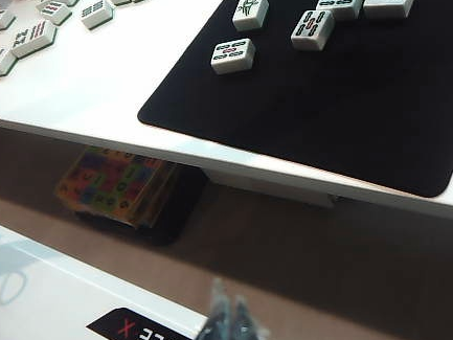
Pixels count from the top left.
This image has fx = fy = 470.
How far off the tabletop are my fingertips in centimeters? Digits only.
24.9

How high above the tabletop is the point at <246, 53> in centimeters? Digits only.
1.9

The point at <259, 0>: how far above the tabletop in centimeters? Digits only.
2.1

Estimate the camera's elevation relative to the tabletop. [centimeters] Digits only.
33.5

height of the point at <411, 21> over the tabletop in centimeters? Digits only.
0.0

